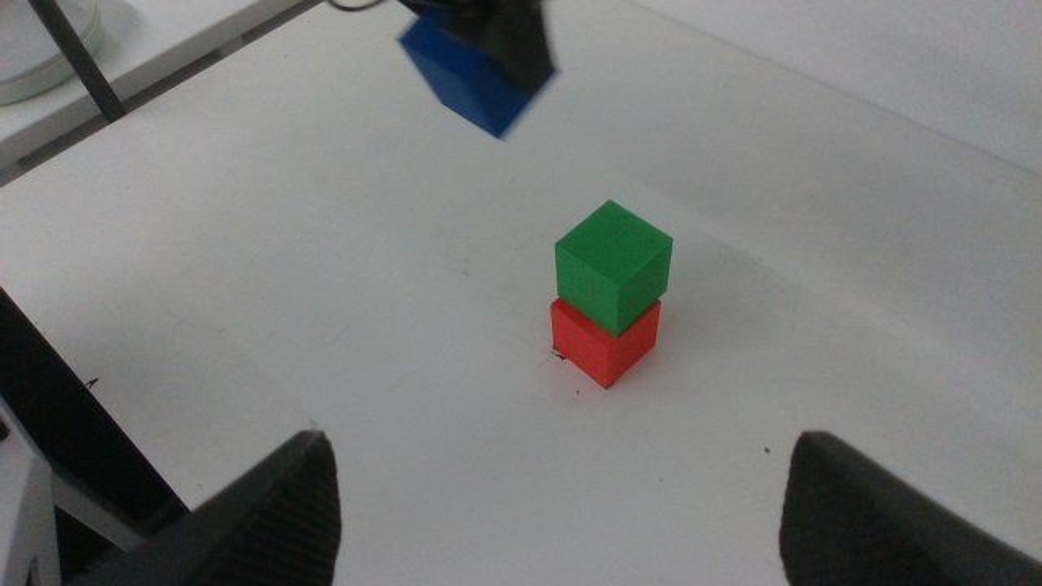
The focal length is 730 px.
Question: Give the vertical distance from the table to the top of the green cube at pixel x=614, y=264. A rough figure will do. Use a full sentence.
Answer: The top of the green cube at pixel x=614, y=264 is 0.11 m above the table.

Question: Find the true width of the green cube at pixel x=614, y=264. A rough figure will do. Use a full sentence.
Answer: The breadth of the green cube at pixel x=614, y=264 is about 0.07 m.

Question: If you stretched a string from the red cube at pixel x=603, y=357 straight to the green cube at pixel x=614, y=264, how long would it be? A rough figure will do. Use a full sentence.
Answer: The actual distance between the red cube at pixel x=603, y=357 and the green cube at pixel x=614, y=264 is close to 0.07 m.

